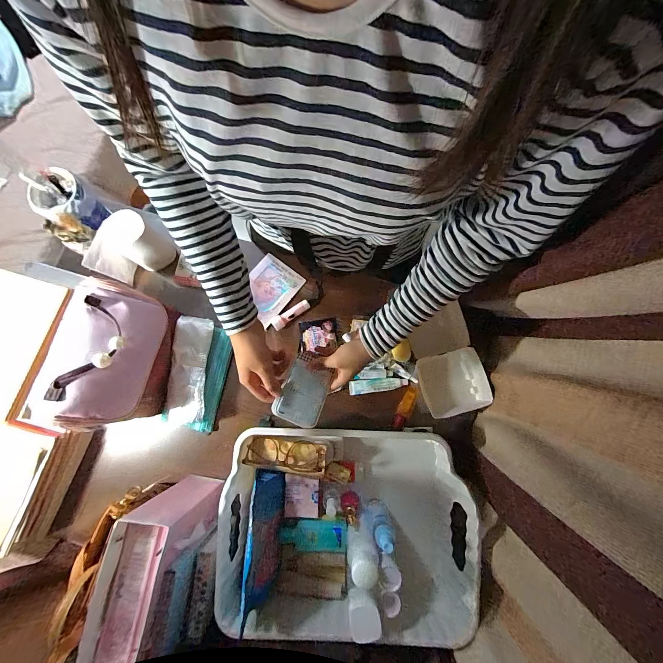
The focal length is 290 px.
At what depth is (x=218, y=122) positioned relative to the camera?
199 millimetres

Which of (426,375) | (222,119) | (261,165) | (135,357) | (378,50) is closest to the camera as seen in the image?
(378,50)

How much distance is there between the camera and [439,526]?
0.51 meters

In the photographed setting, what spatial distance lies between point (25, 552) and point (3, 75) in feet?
5.25

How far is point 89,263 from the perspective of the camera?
57.2cm

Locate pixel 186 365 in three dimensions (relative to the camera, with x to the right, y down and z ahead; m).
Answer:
(-0.291, 0.068, 0.589)

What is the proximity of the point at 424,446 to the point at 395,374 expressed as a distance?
0.481ft

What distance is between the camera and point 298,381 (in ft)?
1.48

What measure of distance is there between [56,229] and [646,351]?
0.90 meters

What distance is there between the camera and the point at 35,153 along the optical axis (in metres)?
1.05

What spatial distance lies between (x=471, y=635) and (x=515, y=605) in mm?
79

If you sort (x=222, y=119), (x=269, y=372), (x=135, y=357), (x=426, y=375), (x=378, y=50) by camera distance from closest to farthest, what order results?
(x=378, y=50) < (x=222, y=119) < (x=269, y=372) < (x=135, y=357) < (x=426, y=375)

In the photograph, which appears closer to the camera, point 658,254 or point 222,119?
point 222,119

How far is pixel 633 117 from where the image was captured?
0.546ft

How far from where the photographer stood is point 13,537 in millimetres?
504

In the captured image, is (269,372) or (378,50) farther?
(269,372)

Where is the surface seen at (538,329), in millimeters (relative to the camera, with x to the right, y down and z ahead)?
(428, -4, 607)

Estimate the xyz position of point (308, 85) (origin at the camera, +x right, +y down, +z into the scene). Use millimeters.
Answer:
(-13, -141, 167)

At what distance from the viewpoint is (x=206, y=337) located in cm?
60.6

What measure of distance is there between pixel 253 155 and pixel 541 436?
478 millimetres

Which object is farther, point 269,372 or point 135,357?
point 135,357

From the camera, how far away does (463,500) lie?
46.6 centimetres

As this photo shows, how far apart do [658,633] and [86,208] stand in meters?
0.91
